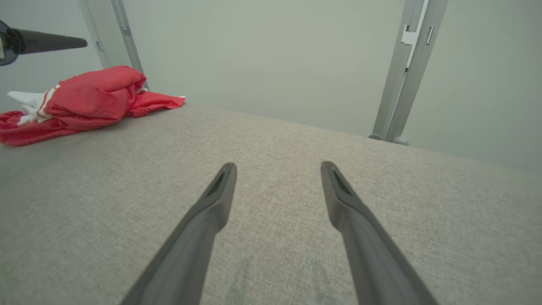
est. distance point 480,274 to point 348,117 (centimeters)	49.5
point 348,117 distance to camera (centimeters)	58.5
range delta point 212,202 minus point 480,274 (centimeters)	-4.9
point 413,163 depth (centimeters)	24.4
